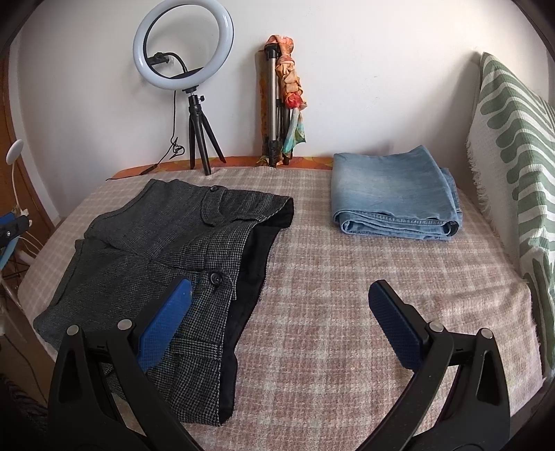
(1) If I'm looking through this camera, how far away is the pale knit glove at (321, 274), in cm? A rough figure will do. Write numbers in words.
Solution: pale knit glove not found
(2) Along the camera's viewing axis, how much farther is the spot at pixel (230, 327) than the spot at pixel (144, 323), in cm? A rough figure will do. Write numbers in words.
Solution: fifteen centimetres
(3) Give the pixel coordinates of the pants.
Solution: (156, 250)
